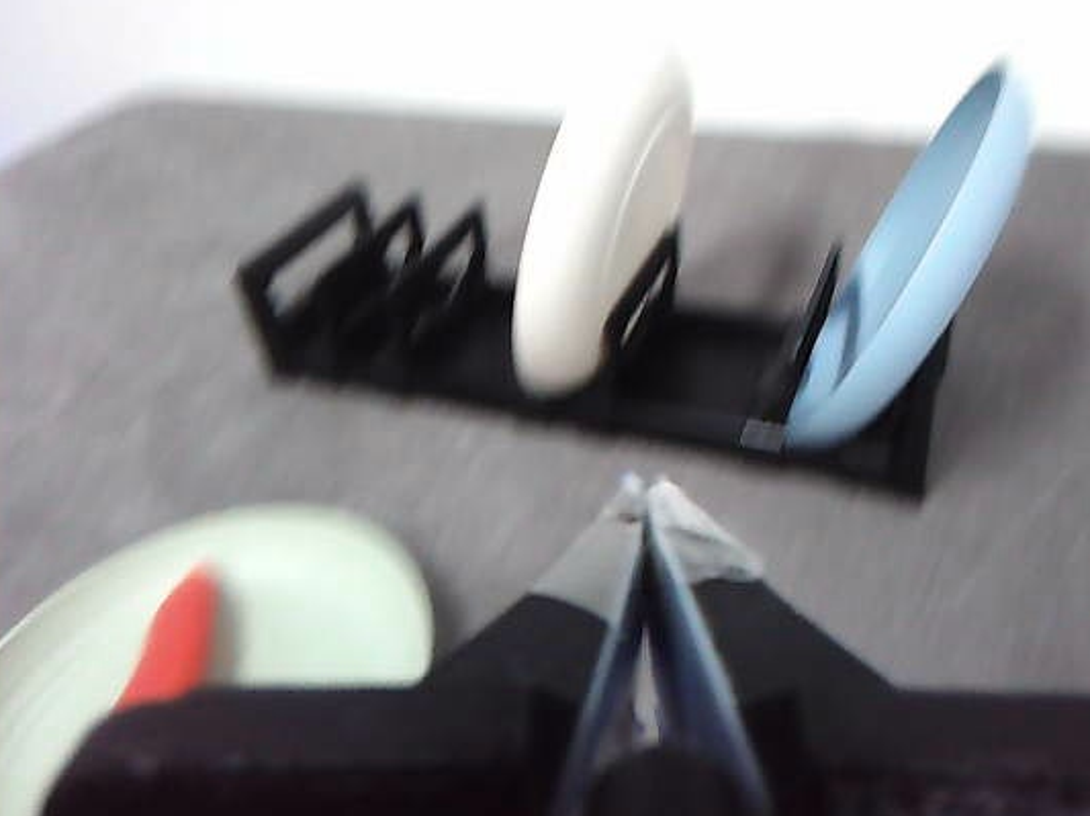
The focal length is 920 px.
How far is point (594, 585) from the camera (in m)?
0.098
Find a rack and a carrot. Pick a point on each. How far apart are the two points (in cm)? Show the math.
Rack: pixel (684, 385), depth ≈ 53.3 cm
Carrot: pixel (172, 641), depth ≈ 39.9 cm
Gap in the image plane ≈ 24.7 cm
Depth gap = 53.3 − 39.9 = 13.4 cm
Distance = √(gap in the image plane² + depth gap²) = √(24.7² + 13.4²) = 28.1 cm
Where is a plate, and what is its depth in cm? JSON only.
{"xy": [285, 610], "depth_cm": 43.6}
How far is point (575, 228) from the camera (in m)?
0.409
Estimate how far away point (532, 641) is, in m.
0.087
